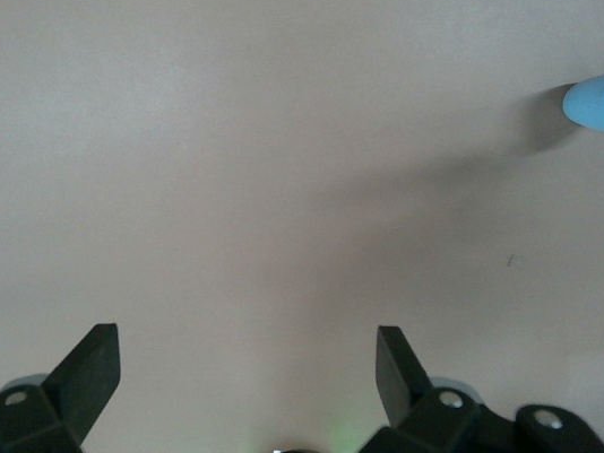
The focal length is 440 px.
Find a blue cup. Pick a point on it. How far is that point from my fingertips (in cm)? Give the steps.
Where the fingertips would meet: at (247, 352), depth ≈ 16.4 cm
Blue cup: at (603, 103), depth ≈ 49.8 cm
Ahead = object depth − fingertip depth = 49.8 − 16.4 = 33.4 cm
Right of the fingertips ≈ 38.7 cm
Down from the fingertips ≈ -15.8 cm
Total distance = √(ahead² + right² + down²) = √(33.4² + 38.7² + (-15.8)²) = 53.5 cm
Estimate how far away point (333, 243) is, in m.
0.627
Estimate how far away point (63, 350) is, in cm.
65.8
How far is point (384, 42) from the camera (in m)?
0.574
